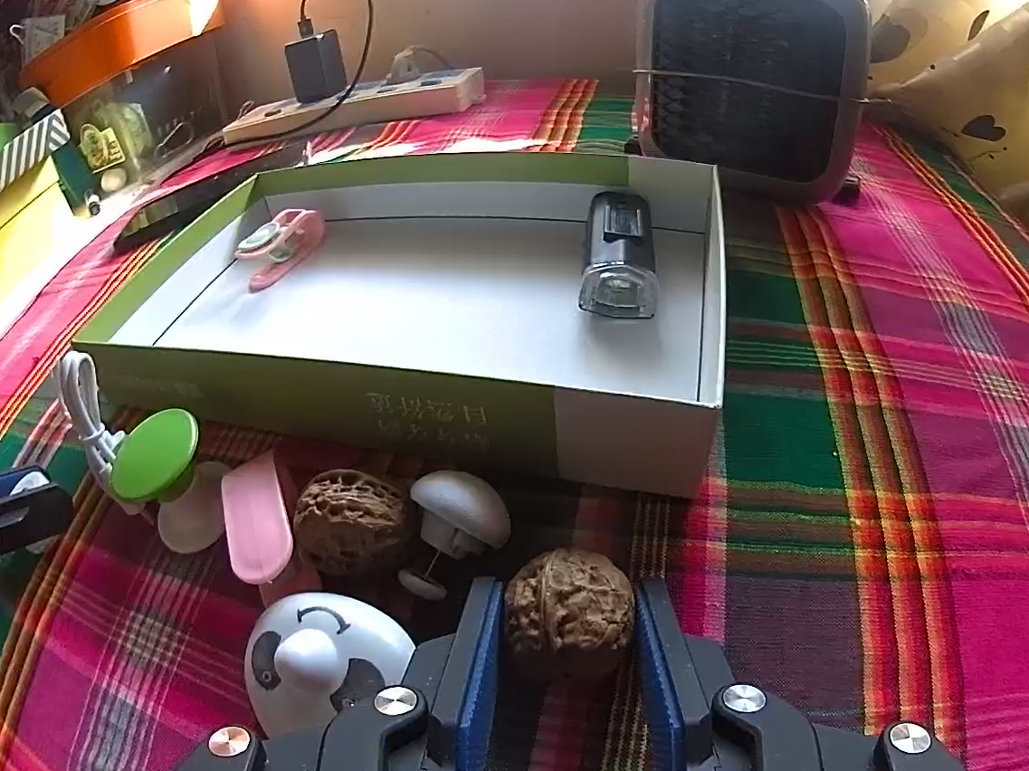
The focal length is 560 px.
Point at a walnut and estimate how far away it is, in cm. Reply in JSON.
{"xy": [567, 604], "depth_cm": 10.7}
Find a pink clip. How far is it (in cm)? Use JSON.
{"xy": [291, 233], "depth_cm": 22.4}
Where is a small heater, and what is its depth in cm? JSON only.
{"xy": [754, 44], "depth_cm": 19.7}
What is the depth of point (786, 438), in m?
0.159
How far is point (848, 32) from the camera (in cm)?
17.5
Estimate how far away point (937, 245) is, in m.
0.241
